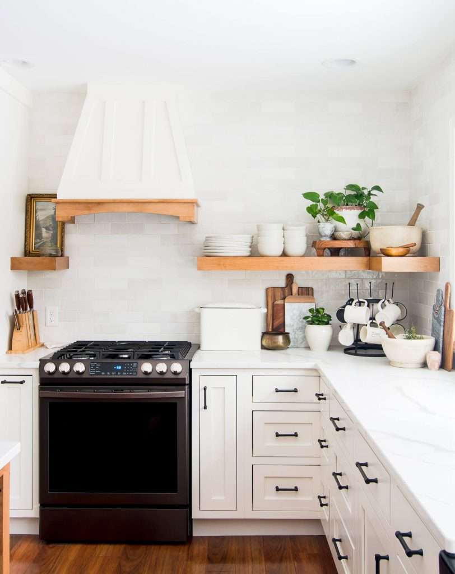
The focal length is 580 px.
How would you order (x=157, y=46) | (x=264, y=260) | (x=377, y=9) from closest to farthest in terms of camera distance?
(x=377, y=9) < (x=157, y=46) < (x=264, y=260)

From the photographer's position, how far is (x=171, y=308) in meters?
3.71

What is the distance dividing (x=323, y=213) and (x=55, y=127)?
70.4 inches

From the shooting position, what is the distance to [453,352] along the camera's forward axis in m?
2.94

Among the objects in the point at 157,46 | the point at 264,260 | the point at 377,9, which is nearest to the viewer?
the point at 377,9

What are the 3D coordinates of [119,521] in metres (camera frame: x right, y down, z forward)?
(-0.57, 1.24, 3.06)

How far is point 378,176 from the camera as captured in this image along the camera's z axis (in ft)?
12.1

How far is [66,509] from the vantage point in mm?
3072

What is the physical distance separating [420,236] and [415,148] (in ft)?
2.04

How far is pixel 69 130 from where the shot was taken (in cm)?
369

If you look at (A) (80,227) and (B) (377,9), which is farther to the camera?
(A) (80,227)

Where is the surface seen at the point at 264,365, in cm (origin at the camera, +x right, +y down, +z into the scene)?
(20, 42, 312)

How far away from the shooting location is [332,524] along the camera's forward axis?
8.81 feet

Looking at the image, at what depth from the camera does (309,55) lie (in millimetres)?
2998

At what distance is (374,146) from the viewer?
3.68 m

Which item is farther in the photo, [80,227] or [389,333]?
[80,227]

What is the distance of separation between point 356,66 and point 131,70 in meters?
1.25

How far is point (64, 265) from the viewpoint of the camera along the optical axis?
3.61m

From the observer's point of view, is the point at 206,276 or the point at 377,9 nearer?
the point at 377,9

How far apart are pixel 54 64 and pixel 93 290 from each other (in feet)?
4.46

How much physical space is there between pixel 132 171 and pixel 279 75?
102cm

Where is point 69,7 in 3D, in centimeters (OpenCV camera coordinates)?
(-67, -119, 246)

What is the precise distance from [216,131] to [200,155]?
0.18m
